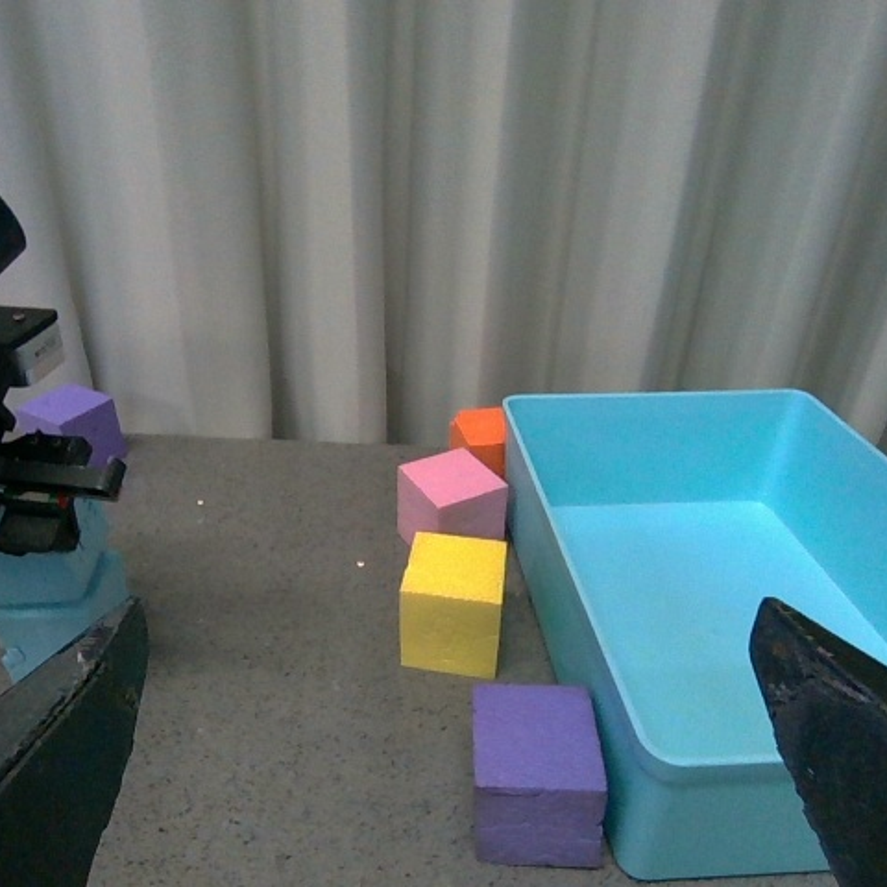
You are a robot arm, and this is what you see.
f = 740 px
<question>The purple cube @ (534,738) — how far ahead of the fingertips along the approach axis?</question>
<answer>15.5 cm or so.</answer>
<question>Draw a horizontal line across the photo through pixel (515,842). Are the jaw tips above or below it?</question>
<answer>The jaw tips appear above pixel (515,842) in the photo.</answer>
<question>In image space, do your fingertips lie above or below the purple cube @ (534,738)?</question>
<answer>The fingertips appear above the purple cube @ (534,738) in the camera image.</answer>
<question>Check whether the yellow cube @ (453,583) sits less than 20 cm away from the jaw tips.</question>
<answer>no</answer>
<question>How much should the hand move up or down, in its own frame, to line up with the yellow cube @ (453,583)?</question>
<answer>It's 21.5 cm down in the gripper's frame.</answer>
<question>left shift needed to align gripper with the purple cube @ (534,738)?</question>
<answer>no</answer>
